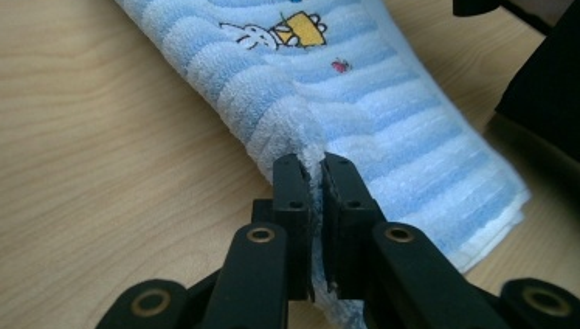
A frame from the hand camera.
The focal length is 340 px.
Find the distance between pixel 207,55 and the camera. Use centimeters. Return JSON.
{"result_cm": 13.1}
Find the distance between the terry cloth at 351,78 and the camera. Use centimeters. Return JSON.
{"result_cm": 17.8}
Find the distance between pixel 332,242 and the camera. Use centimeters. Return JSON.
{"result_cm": 8.4}
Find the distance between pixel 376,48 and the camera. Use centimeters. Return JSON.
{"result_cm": 19.3}
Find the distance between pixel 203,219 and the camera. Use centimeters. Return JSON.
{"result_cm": 12.9}
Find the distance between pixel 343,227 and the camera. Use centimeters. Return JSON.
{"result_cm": 7.8}
